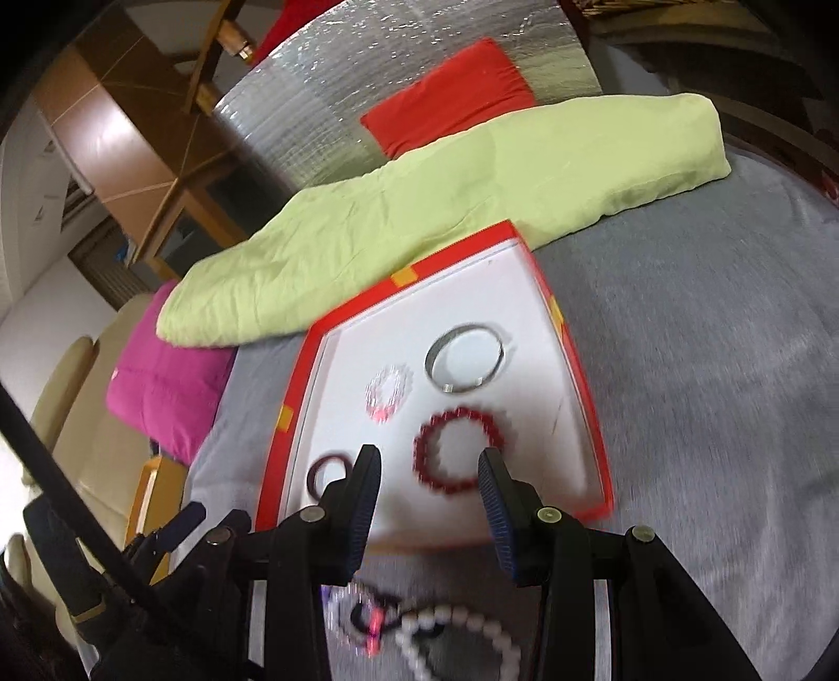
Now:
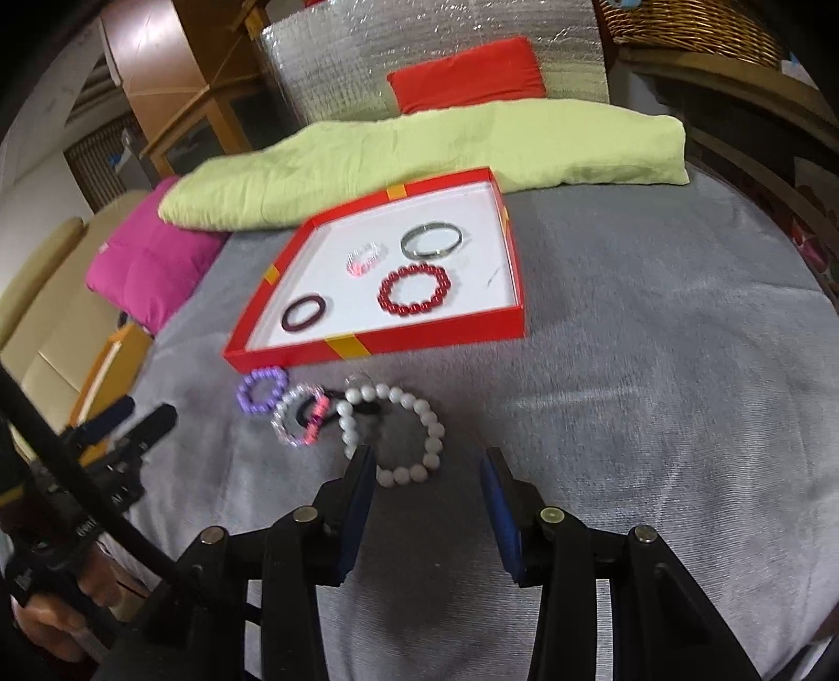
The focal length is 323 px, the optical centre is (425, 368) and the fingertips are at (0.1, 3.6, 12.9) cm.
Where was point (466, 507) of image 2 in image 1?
out of view
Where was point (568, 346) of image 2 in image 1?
[666, 523]
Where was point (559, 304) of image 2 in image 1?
[650, 448]
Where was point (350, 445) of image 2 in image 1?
[417, 670]
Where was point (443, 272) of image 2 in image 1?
[490, 418]
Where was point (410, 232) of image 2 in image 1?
[435, 345]
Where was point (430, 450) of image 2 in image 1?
[506, 677]
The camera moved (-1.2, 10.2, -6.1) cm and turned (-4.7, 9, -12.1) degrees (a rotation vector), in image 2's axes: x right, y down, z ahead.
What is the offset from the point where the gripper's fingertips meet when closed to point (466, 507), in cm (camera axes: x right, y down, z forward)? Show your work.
Match in image 1: out of view, so can't triangulate
Depth ≈ 15.7 cm
Right of the camera ≈ 2.2 cm
Down from the camera ≈ 7.3 cm
From the fingertips = (right, down, depth) - fingertips = (2.2, 7.3, 15.7) - (0.1, 3.6, 12.9) = (2.1, 3.7, 2.8) cm
Between the fingers? no
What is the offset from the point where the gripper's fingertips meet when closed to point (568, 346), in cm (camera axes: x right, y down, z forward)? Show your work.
Match in image 1: (666, 523)
Lens distortion: too large to triangulate
Depth ≈ 19.7 cm
Right of the camera ≈ 9.4 cm
Down from the camera ≈ -1.5 cm
From the fingertips = (right, down, depth) - fingertips = (9.4, -1.5, 19.7) - (0.1, 3.6, 12.9) = (9.3, -5.1, 6.8) cm
Between the fingers? no
